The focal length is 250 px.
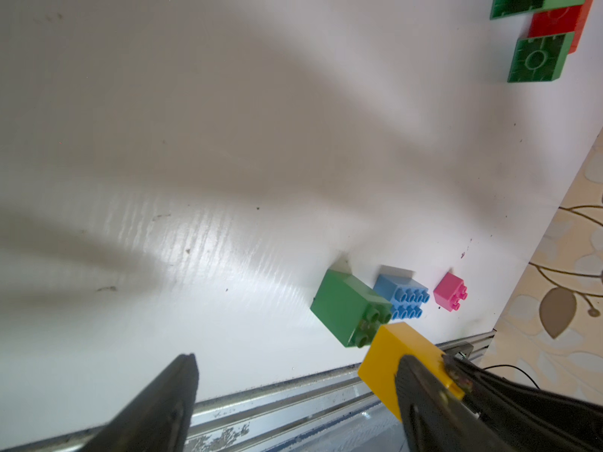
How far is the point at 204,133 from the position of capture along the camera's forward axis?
10.3cm

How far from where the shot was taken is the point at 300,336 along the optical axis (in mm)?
187

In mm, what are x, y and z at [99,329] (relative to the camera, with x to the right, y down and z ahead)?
(-86, 41, 105)

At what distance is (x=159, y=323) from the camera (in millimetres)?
120

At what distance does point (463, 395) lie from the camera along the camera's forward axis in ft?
0.43

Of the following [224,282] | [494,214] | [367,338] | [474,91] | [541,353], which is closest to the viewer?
[224,282]

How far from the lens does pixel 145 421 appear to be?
64 millimetres

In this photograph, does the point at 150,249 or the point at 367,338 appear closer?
the point at 150,249

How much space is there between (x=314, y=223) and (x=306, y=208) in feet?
0.04

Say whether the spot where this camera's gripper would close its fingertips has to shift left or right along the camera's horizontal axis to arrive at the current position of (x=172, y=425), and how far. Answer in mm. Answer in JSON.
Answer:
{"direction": "left", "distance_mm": 40}

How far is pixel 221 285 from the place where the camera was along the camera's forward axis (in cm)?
13.2

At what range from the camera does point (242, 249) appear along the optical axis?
5.20 inches

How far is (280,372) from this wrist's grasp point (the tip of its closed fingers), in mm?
108

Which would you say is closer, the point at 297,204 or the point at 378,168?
the point at 297,204

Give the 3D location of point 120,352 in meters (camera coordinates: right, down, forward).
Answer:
(-0.083, 0.055, 0.114)

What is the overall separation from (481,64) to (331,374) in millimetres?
276

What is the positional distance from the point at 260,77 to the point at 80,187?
7.9 cm

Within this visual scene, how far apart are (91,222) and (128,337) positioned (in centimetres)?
5.4

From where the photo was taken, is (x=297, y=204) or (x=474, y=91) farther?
(x=474, y=91)

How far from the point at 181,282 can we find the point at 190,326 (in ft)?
0.08

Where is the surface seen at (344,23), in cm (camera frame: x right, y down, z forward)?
(2.1, -9.1, 12.1)

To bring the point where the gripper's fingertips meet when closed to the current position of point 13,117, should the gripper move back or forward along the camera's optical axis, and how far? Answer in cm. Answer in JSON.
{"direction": "back", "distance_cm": 2.3}

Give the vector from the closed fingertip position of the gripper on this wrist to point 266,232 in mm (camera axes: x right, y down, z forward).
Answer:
(-18, -47, 42)

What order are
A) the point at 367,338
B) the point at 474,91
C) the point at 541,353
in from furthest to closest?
1. the point at 541,353
2. the point at 474,91
3. the point at 367,338

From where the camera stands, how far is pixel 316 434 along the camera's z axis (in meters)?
0.25

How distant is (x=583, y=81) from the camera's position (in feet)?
1.17
